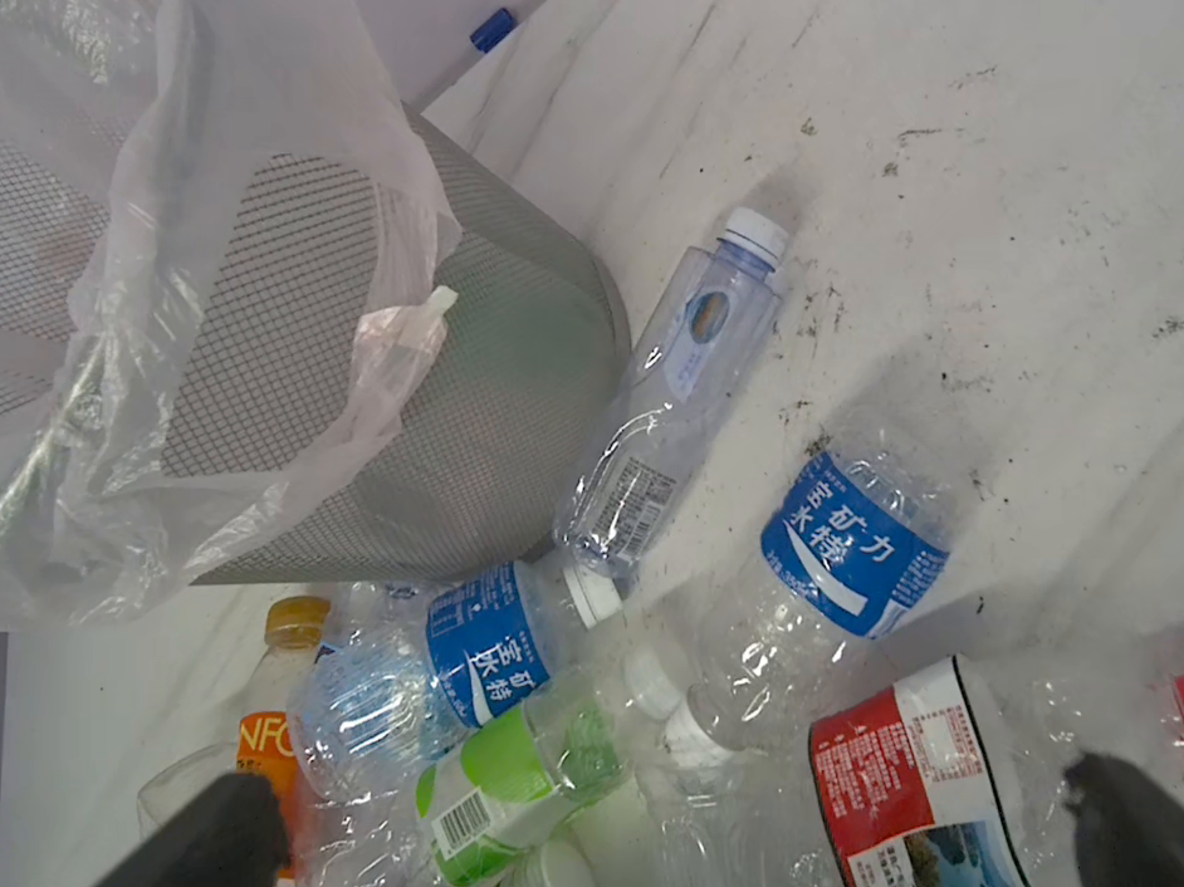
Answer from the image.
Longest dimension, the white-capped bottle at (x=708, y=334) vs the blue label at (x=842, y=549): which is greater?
white-capped bottle
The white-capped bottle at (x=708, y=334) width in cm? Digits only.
5.4
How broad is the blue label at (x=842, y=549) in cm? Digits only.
4.5
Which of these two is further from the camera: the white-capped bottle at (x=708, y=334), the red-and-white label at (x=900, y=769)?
white-capped bottle
